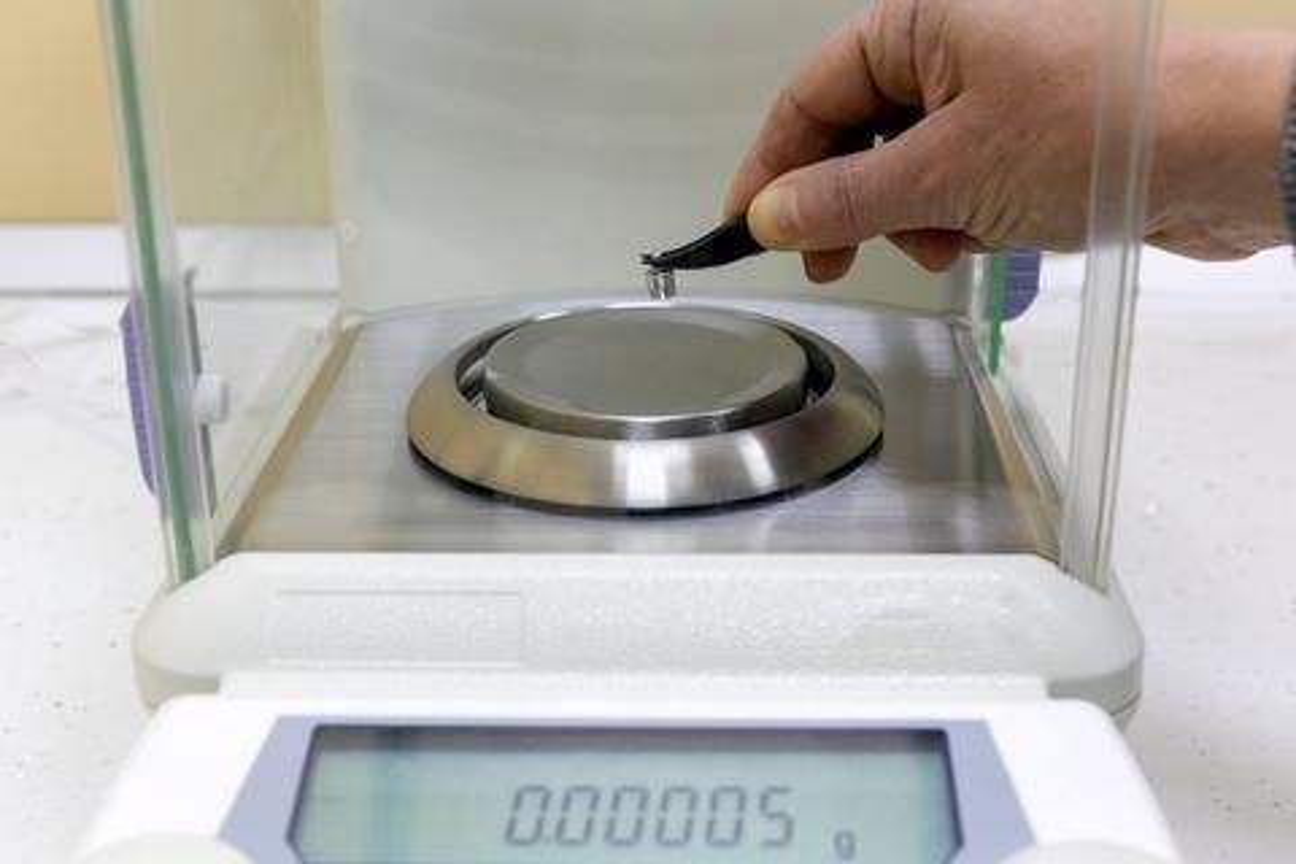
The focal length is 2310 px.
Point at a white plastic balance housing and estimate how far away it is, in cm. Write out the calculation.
Position in the image: (646, 619)
Edge pixels: (144, 619), (1132, 627)
Apparent size = sqrt((1132 - 144)^2 + (627 - 619)^2) = 988 px
Actual size ≈ 21.0 cm
Distance from the camera = focal length * actual size / apparent size = 2310 * 21.0 / 988 = 49.1 cm
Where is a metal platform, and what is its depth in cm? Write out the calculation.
Position in the image: (849, 511)
Edge pixels: (282, 463), (1027, 463)
Apparent size = 1027 - 282 = 745 px
Actual size ≈ 17.9 cm
Distance from the camera = focal length * actual size / apparent size = 2310 * 17.9 / 745 = 55.5 cm
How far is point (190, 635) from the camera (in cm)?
48.9
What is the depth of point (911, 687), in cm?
47.5
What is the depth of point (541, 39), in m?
0.68
